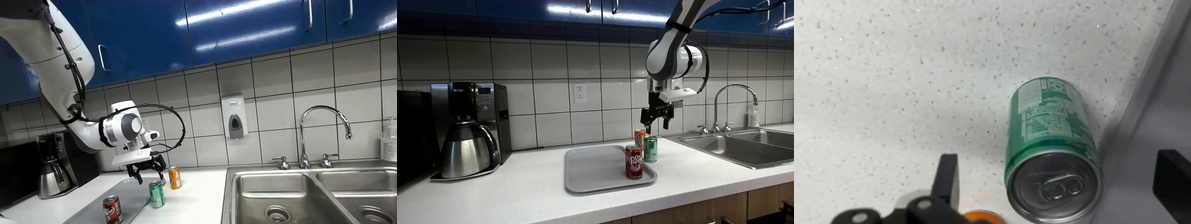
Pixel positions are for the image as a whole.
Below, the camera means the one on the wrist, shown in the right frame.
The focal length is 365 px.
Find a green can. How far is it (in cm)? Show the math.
Pixel: (1047, 117)
Opposite edges: (1006, 150), (1097, 150)
Span in the image = 1097 - 1006 = 91 px
Real span ~ 5.2 cm
Distance from the camera = focal length * real span / span in the image = 365 * 5.2 / 91 = 20.9 cm
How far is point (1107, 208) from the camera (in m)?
0.337
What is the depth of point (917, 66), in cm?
28.5
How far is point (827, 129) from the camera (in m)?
0.321
